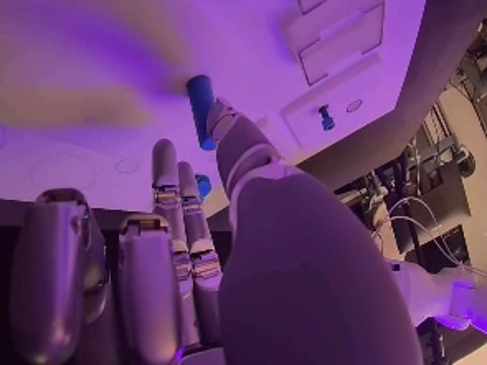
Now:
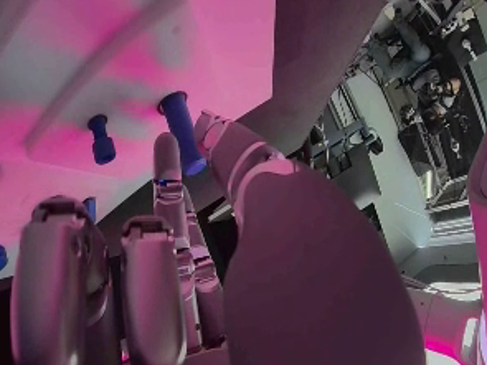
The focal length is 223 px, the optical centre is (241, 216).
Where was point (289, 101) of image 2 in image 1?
[402, 112]
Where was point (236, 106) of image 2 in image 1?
[373, 114]
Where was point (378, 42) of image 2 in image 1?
[468, 54]
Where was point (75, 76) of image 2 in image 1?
[326, 83]
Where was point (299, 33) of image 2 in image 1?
[415, 71]
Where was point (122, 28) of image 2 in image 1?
[352, 67]
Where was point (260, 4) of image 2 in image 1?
[401, 59]
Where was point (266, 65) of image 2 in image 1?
[396, 89]
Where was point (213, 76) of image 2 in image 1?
[372, 94]
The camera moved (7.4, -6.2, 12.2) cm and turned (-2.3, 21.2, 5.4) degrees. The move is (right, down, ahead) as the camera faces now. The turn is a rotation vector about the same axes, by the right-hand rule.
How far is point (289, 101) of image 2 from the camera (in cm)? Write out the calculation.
Match in image 1: (402, 112)
Lens distortion: too large to triangulate
Estimated depth ≈ 27.8 cm
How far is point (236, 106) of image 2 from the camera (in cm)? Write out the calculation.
Match in image 1: (373, 114)
Lens distortion: too large to triangulate
Estimated depth ≈ 21.0 cm
